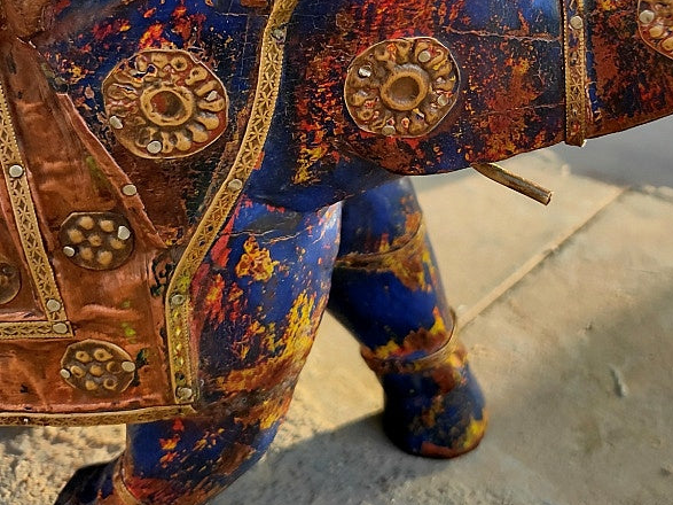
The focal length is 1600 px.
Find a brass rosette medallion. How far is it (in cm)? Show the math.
Pixel: (164, 103)
Endpoints: (101, 88), (228, 118)
Span in pixels = √((228 - 101)² + (118 - 88)²) = 130 px
Real span ≈ 3.5 cm
Distance from the camera = focal length × real span / span in pixels = 1600 × 3.5 / 130 = 43.1 cm
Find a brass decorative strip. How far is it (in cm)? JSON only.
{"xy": [229, 183], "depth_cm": 43.5}
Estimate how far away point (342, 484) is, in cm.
56.5
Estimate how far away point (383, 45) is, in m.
0.426
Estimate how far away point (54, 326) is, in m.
0.452
